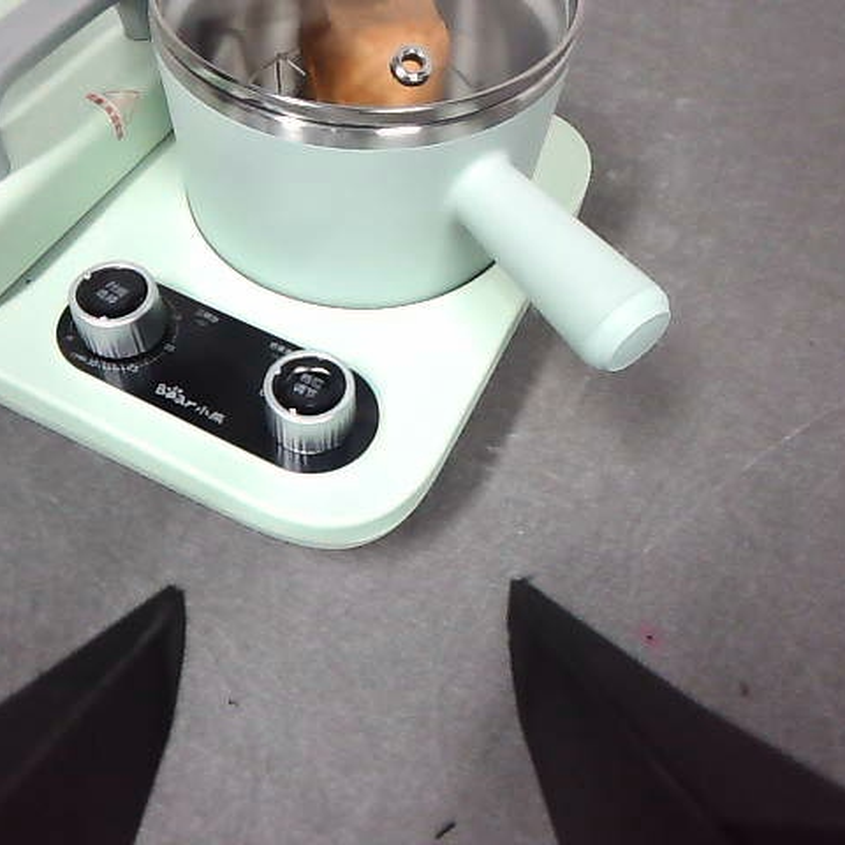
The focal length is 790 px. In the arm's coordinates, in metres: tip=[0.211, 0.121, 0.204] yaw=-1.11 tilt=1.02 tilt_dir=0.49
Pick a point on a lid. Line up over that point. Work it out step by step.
Lid: pixel (314, 71)
Spot straight below the gripper: (363, 833)
Error right in the image ≈ -0.017 m
Error up in the image ≈ 0.249 m
Image right, in the arm's axes = (cos(yaw), sin(yaw)) = (cos(-1.11), sin(-1.11)) = (0.445, -0.896)
Image up, in the arm's axes = (-sin(yaw), cos(yaw)) = (0.896, 0.445)
Move = error right × image right + error up × image up = -0.017 × (0.445, -0.896) + 0.249 × (0.896, 0.445) = (0.216, 0.126) m
New position = tip + move = (0.211, 0.121) + (0.216, 0.126) = (0.427, 0.247) m
Distance to move = √(0.216² + 0.126²) = 0.250 m
Lined up to begin with (within 0.02 m)? 0.250 ≥ 0.02, so no
